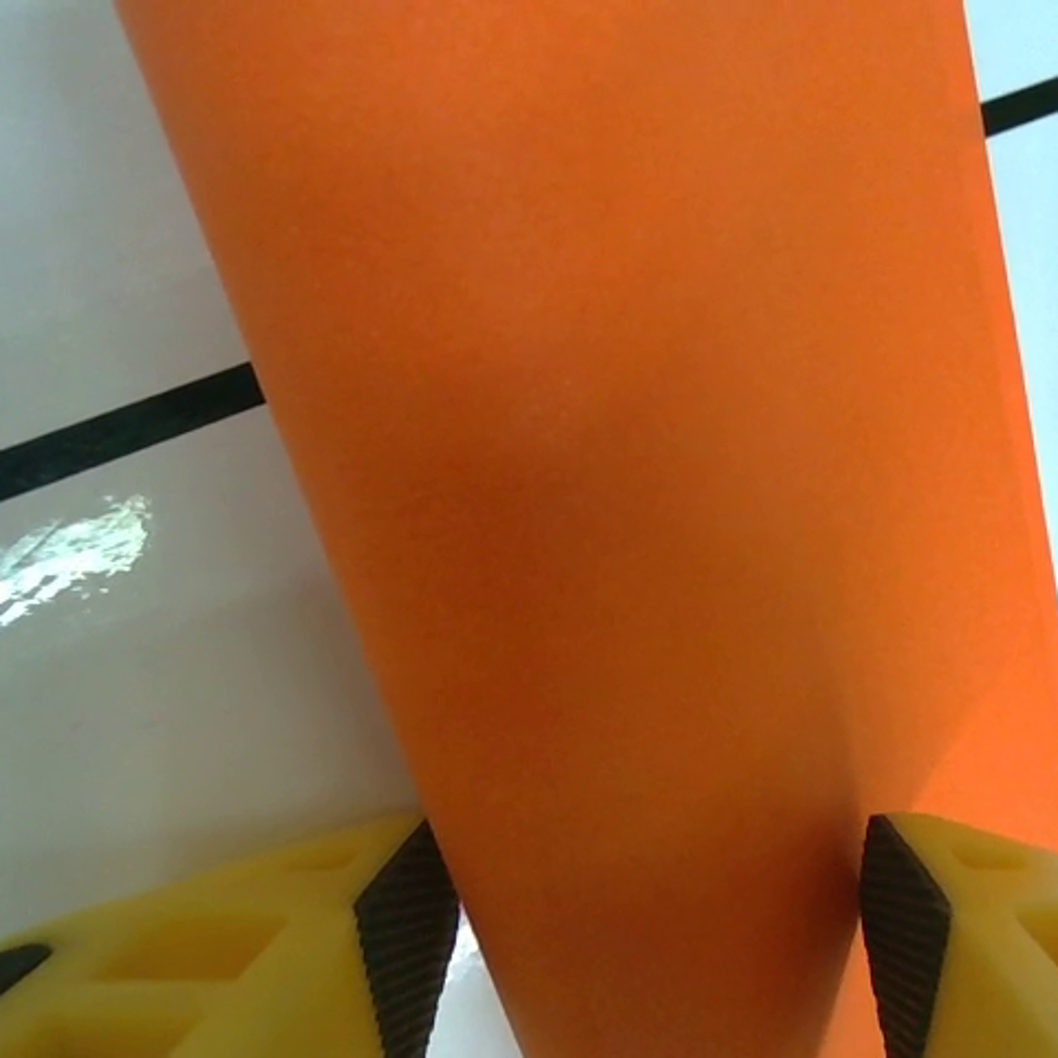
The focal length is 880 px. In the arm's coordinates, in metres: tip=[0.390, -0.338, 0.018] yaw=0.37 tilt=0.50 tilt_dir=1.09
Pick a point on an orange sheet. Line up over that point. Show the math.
Orange sheet: at (618, 296)
Spot straight below the gripper: (654, 851)
Error right in the image ~ -0.007 m
Error up in the image ~ 0.057 m
Image right, in the arm's axes = (cos(yaw), sin(yaw)) = (cos(0.37), sin(0.37)) = (0.932, 0.362)
Image up, in the arm's axes = (-sin(yaw), cos(yaw)) = (-0.362, 0.932)
Move = error right * image right + error up * image up = -0.007 * (0.932, 0.362) + 0.057 * (-0.362, 0.932) = (-0.027, 0.051) m
Goal = tip + move = (0.390, -0.338) + (-0.027, 0.051) = (0.363, -0.287) m
Length of the move = sqrt((-0.027)**2 + 0.051**2) = 0.058 m
Lined up before the move (within 0.02 m)? 0.058 >= 0.02, so no
